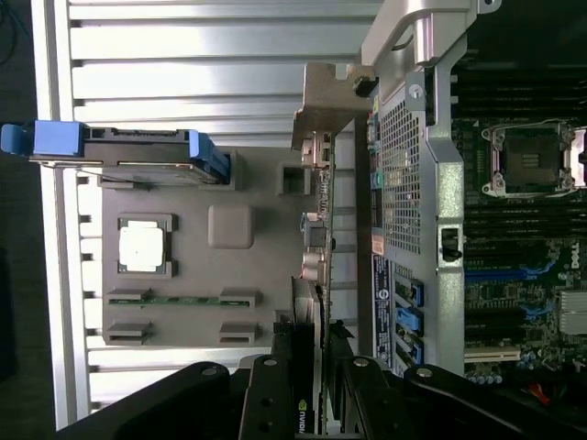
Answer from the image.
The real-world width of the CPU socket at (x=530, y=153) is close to 8 centimetres.
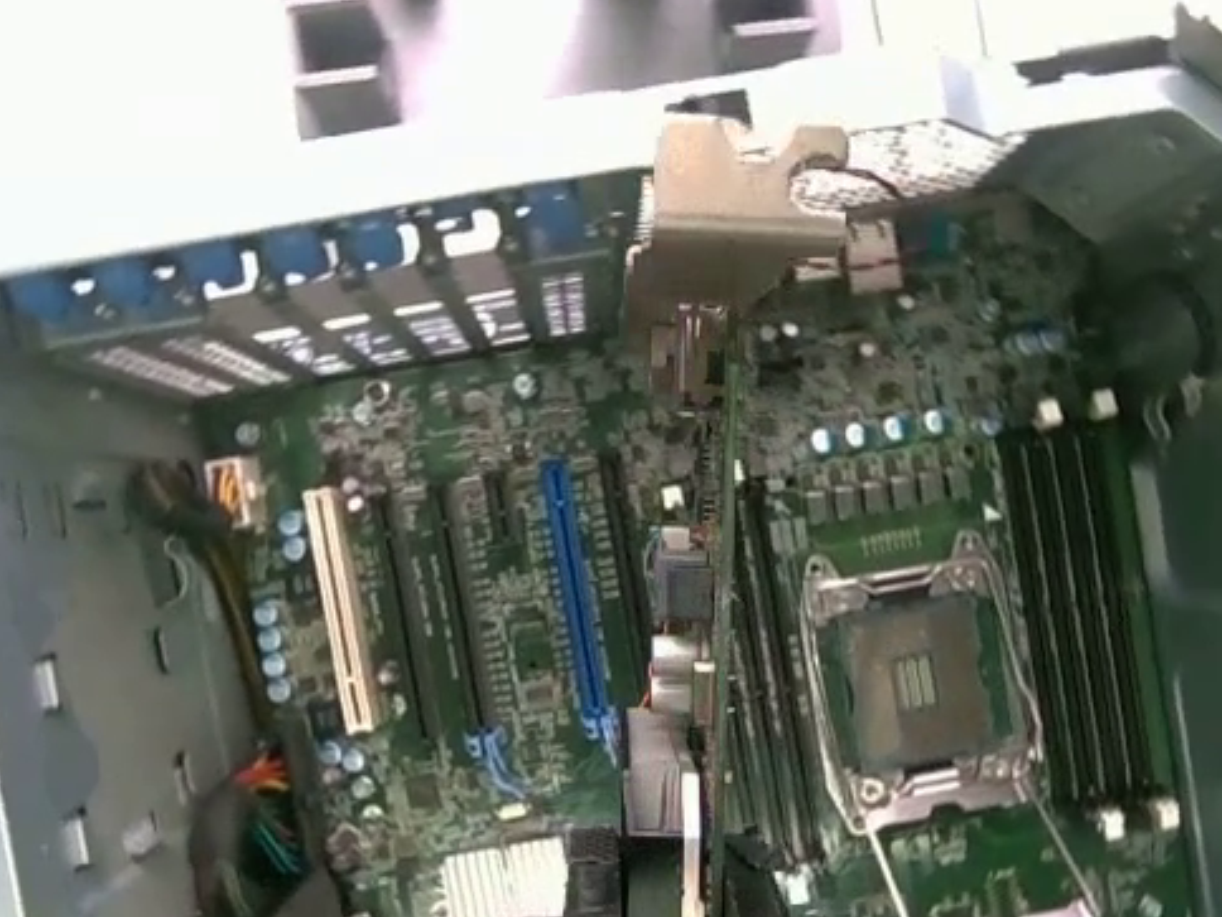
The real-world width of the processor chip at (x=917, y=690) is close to 5 centimetres.
